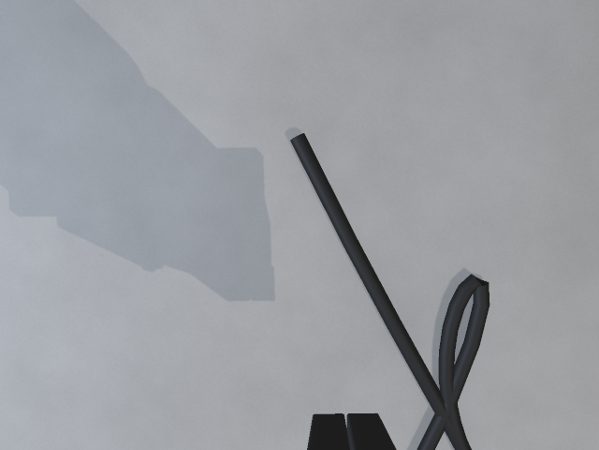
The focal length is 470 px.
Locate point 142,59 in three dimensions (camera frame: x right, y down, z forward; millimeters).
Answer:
(-65, -69, 196)

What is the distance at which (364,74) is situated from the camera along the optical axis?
19.3cm

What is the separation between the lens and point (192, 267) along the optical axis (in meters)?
0.201

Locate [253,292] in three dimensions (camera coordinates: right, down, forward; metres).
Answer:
(-0.020, 0.028, 0.200)

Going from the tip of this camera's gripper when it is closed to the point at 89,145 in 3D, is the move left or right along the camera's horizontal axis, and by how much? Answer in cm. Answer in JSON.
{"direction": "left", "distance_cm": 10.2}

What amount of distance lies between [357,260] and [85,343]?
0.123 m

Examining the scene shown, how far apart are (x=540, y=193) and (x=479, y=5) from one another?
8.0 cm

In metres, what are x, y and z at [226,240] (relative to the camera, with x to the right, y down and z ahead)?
(-0.031, 0.007, 0.199)

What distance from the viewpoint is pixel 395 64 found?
19.3cm

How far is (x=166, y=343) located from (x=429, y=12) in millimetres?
176

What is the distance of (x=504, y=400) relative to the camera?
200 mm

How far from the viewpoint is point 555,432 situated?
200mm

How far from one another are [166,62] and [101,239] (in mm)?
79

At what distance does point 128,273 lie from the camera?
202mm

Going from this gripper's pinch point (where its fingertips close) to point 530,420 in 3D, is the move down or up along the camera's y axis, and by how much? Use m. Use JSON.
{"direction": "down", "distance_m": 0.022}

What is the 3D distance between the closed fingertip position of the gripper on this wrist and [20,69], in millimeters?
192

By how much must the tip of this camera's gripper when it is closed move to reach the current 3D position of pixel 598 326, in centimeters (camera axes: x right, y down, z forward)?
(11.1, -1.9, 5.9)

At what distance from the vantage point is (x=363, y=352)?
20.0 centimetres

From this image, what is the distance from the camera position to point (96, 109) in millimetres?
198

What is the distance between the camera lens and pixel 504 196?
7.66 inches

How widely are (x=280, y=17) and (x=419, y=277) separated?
0.122 metres

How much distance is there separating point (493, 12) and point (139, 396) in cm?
21.8
